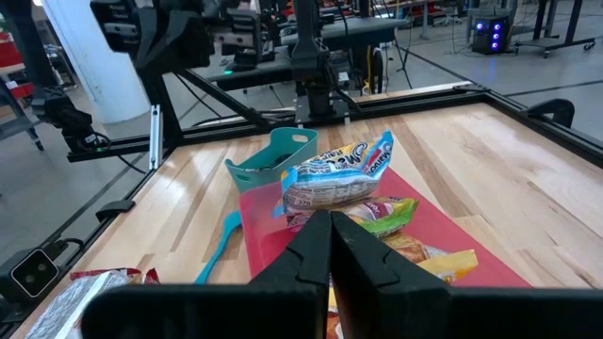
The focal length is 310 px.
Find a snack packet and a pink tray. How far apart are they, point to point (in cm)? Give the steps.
Snack packet: pixel (334, 179), depth ≈ 29.5 cm
Pink tray: pixel (268, 235), depth ≈ 39.8 cm
Offset across the image ≈ 10.5 cm
Depth offset = 39.8 - 29.5 = 10.3 cm
Total distance = √(offset across the image² + depth offset²) = √(10.5² + 10.3²) = 14.7 cm
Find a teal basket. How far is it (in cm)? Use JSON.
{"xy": [254, 173], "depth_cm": 44.2}
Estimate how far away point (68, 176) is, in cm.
297.4
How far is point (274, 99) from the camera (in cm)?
116.1
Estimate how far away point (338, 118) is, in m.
0.70
